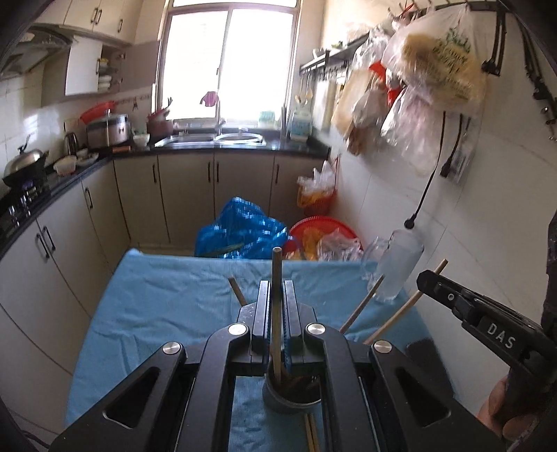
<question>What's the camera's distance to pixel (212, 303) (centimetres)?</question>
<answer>The camera is 38.4 cm from pixel (212, 303).</answer>
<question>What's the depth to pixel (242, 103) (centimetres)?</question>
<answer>Depth: 155.5 cm.</answer>
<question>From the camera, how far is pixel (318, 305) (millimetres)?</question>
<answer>413 mm or so.</answer>
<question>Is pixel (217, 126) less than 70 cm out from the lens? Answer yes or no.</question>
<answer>No.</answer>
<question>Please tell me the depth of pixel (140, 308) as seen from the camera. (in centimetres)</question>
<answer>Its depth is about 33.5 cm.</answer>
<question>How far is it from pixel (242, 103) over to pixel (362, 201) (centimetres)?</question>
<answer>Just about 132.8 cm.</answer>
